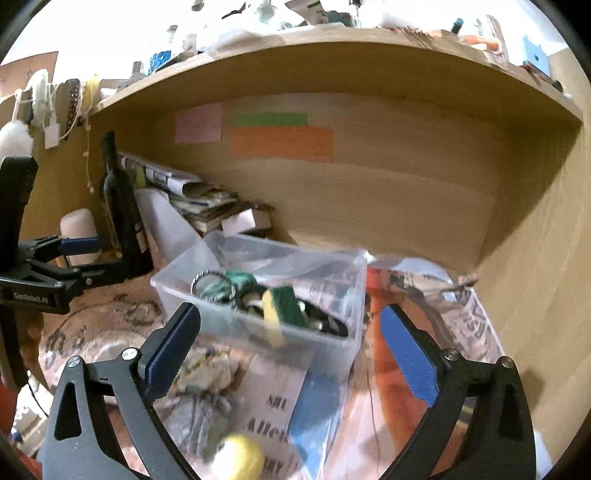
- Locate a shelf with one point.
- (x=332, y=52)
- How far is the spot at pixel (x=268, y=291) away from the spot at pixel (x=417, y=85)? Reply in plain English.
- roughly 30.8 cm
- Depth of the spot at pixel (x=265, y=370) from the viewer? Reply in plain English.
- Roughly 22.7 cm from the viewpoint.
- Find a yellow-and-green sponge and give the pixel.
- (x=281, y=310)
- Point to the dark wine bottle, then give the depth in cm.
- (x=118, y=199), 31.9 cm
